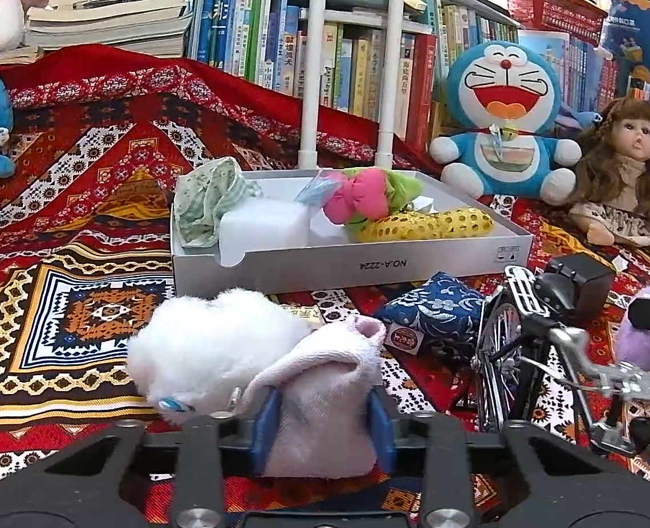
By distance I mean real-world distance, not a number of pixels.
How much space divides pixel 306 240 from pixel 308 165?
10.61 inches

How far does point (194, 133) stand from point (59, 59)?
18.7 centimetres

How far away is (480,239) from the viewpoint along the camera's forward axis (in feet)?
1.069

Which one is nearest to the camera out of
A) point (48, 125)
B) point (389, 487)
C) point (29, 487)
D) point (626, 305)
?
point (29, 487)

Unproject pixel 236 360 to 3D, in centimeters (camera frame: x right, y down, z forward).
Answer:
(-3.7, 4.0, 17.4)

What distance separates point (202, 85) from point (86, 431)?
0.402m

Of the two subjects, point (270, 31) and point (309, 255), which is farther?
point (270, 31)

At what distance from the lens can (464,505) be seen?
0.060m

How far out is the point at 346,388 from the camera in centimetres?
13.1

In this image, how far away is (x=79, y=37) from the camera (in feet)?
1.181

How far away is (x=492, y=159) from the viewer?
1.806ft

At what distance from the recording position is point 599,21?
655 millimetres

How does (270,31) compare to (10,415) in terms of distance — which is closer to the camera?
(10,415)

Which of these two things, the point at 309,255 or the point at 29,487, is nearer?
the point at 29,487

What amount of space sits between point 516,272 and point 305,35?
0.472 metres

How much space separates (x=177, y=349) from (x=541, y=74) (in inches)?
22.61

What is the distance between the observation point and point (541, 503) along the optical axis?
0.057 m

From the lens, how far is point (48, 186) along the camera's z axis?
1.330 feet

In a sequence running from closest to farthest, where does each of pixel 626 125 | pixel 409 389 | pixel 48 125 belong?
pixel 409 389 → pixel 48 125 → pixel 626 125

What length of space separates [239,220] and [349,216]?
11.7 centimetres

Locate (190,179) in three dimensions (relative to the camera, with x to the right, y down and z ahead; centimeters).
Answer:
(-11.7, -7.5, 35.5)

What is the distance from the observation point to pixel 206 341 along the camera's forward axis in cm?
18.0

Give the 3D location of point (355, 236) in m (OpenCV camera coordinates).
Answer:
(0.027, -0.024, 0.372)
